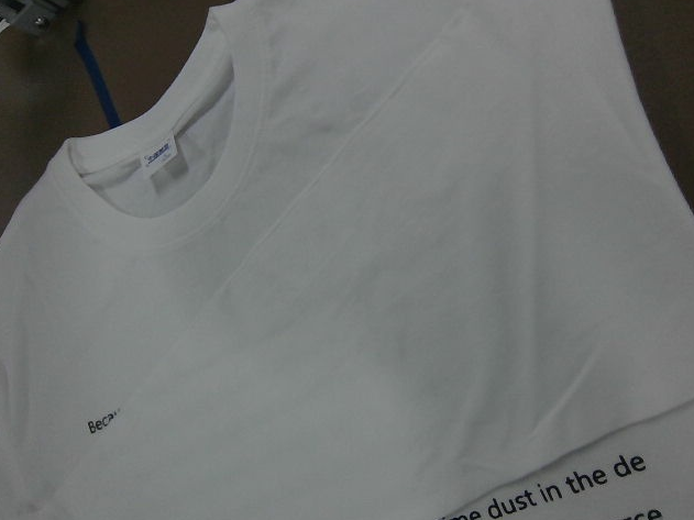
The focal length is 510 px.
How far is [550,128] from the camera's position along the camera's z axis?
0.25 m

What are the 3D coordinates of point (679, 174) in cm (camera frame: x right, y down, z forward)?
(15.4, -4.0, 23.4)

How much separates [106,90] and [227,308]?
191mm

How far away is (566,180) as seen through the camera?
0.817ft

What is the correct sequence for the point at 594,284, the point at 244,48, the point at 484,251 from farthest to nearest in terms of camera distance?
1. the point at 244,48
2. the point at 484,251
3. the point at 594,284

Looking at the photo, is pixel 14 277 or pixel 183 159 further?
pixel 14 277

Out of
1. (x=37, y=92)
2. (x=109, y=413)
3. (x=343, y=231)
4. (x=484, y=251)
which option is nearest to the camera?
(x=484, y=251)

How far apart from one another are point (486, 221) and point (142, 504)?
28.9cm

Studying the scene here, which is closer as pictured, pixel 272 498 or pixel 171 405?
pixel 272 498

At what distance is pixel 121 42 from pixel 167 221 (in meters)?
0.14

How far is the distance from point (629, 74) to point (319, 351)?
214mm

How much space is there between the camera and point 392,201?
11.22 inches

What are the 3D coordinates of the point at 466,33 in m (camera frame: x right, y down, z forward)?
(0.065, -0.122, 0.274)

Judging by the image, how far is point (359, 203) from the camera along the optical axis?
0.29 m

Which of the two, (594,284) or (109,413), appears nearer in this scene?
(594,284)

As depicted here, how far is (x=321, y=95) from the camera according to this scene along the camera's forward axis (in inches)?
12.02

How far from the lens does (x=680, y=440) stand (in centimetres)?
22.7

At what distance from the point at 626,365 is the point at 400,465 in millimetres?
124

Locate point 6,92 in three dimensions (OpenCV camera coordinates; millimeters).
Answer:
(-279, -137, 413)

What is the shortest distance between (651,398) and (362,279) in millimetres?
151

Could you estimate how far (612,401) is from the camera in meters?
0.24

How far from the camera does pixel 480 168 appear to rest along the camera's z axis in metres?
0.27

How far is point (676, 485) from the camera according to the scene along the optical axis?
22.7 centimetres
